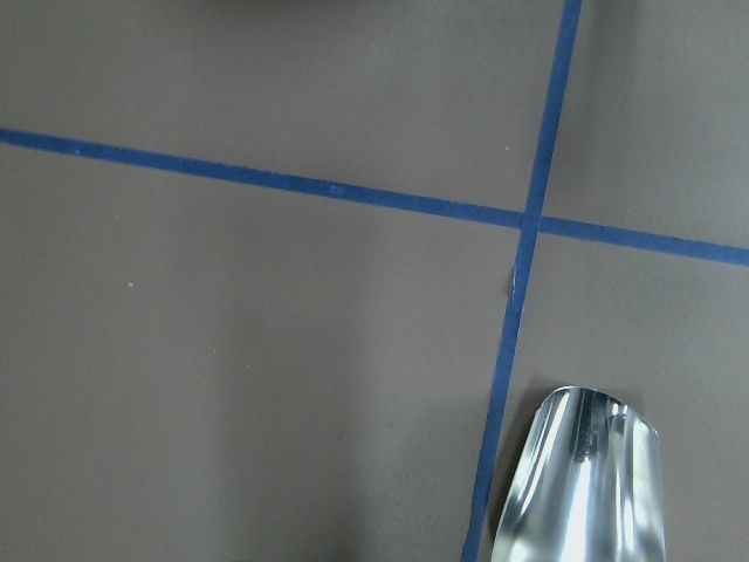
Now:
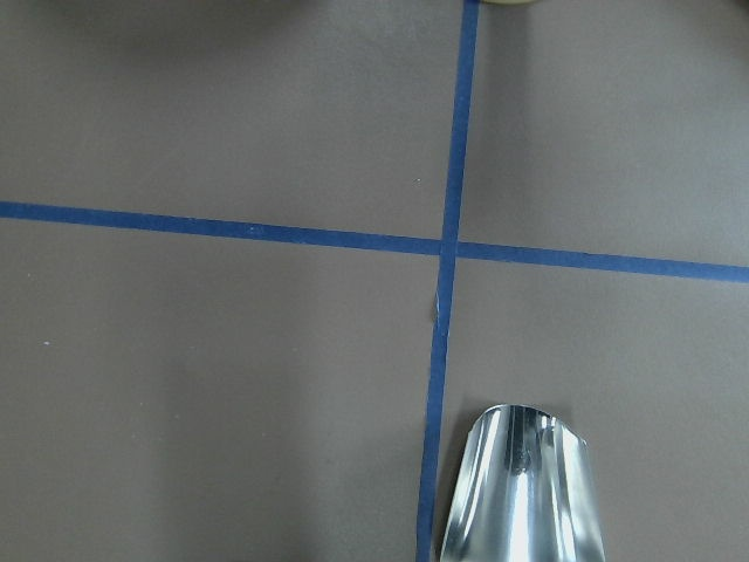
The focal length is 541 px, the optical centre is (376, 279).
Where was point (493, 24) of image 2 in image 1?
out of view
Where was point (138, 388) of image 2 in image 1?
[212, 335]
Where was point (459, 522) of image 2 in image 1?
[517, 499]
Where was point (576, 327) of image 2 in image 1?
[658, 314]
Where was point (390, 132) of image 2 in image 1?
[481, 97]
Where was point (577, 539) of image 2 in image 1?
[638, 528]
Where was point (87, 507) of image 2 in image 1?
[157, 443]
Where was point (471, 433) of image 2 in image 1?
[537, 412]
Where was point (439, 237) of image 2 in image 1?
[522, 209]
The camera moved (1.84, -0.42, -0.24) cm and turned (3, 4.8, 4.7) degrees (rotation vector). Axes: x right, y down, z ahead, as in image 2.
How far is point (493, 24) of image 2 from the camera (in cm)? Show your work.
In image 1: out of view, so can't triangulate
Estimated depth ≈ 34.1 cm
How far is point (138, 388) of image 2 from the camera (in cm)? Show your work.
In image 1: (212, 335)
Lens distortion: small
Corrected for the turn = (212, 335) rotated by (-3, -4.8, -4.7) degrees = (166, 382)
Shift in x = 166 − 138 = 28 px
Pixels from centre = 166 − 376 = -210 px
Depth = (focal length × move right − pixels from centre × move ahead) / shift = (541 × 1.84 − (-210) × (-0.24)) / 28 = (995.44 − 50.4) / 28 = 945.04 / 28 = 33.8 cm
